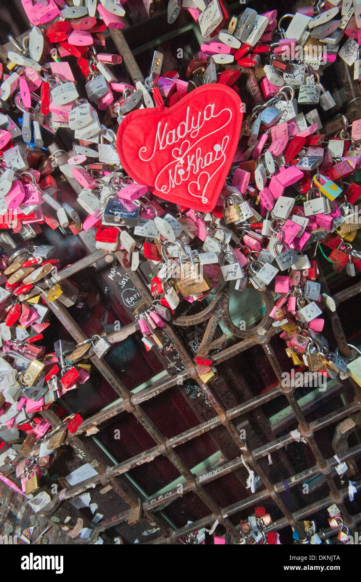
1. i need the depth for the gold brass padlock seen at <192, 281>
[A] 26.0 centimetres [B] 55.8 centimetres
B
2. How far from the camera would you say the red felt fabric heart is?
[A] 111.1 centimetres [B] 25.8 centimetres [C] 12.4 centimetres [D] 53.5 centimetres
D
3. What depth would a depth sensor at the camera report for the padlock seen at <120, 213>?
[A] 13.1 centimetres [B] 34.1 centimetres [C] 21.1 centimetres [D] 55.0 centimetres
D
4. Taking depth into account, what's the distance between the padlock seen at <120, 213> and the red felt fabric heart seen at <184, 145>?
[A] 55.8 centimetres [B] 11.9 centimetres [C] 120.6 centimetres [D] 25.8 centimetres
B
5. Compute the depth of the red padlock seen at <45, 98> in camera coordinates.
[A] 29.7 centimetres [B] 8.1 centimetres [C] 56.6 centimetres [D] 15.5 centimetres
C
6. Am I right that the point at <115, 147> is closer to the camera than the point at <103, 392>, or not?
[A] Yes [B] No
A
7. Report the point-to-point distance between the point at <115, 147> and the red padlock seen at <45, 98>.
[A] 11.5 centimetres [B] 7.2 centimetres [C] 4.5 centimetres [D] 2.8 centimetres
A
